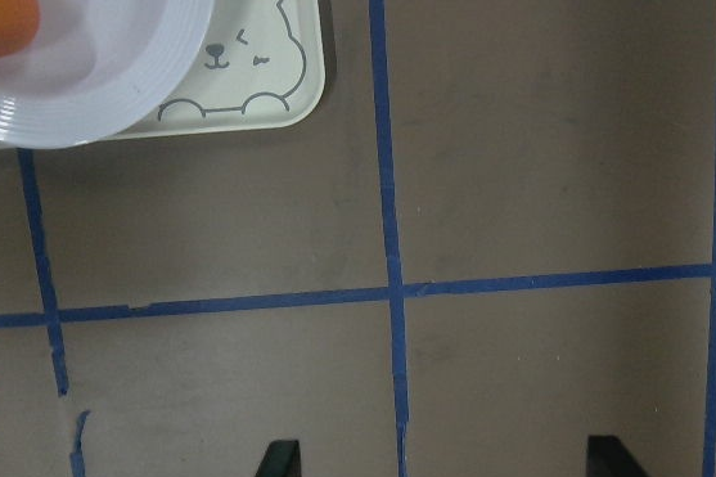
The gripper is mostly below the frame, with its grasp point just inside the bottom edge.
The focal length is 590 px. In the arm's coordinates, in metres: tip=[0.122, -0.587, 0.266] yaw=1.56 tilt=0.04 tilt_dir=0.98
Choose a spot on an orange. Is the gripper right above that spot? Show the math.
Orange: pixel (3, 1)
Where the gripper would land: (404, 286)
Offset right in the image ≈ -0.238 m
Offset up in the image ≈ 0.185 m
Image right, in the arm's axes = (cos(yaw), sin(yaw)) = (cos(1.56), sin(1.56)) = (0.011, 1.000)
Image up, in the arm's axes = (-sin(yaw), cos(yaw)) = (-1.000, 0.011)
Move = offset right × image right + offset up × image up = -0.238 × (0.011, 1.000) + 0.185 × (-1.000, 0.011) = (-0.188, -0.236) m
Target = tip + move = (0.122, -0.587) + (-0.188, -0.236) = (-0.066, -0.823) m
Distance to move = √((-0.188)² + (-0.236)²) = 0.302 m
Lined up (within 0.02 m)? 0.302 ≥ 0.02, so no
